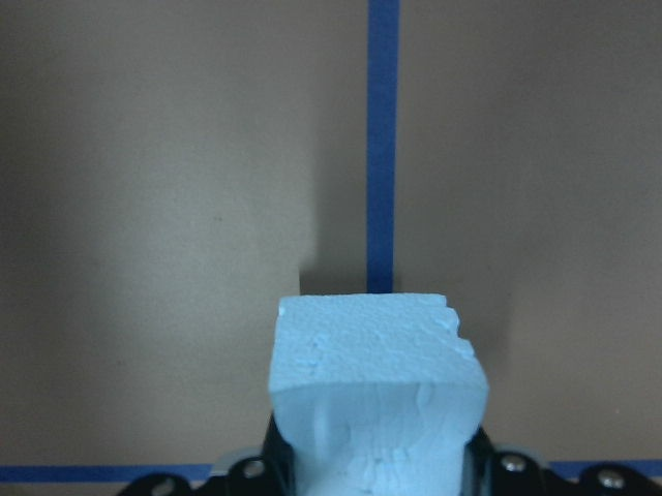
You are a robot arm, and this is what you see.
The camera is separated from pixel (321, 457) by 130 millimetres.
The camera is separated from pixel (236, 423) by 207 millimetres.
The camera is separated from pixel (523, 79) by 158 millimetres.
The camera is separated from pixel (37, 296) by 187 millimetres.
